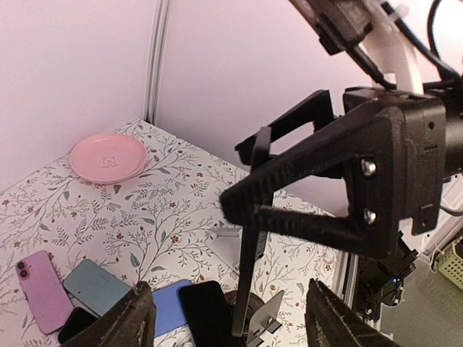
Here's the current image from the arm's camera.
is the pink phone @ x=51, y=305 left of the jaws
Answer yes or no.
Answer: Yes
sideways + vertical offset from gripper axis to the matte teal phone @ x=97, y=288
Answer: Left 20.8 cm, down 21.9 cm
How far is the black phone @ x=203, y=301 from the fingertips, broken down into sideways, up-down and forward-back?
Answer: Left 4.1 cm, down 25.2 cm, forward 16.5 cm
how far do I still have to push forward to be even with the pink phone @ x=51, y=305
Answer: 9.3 cm
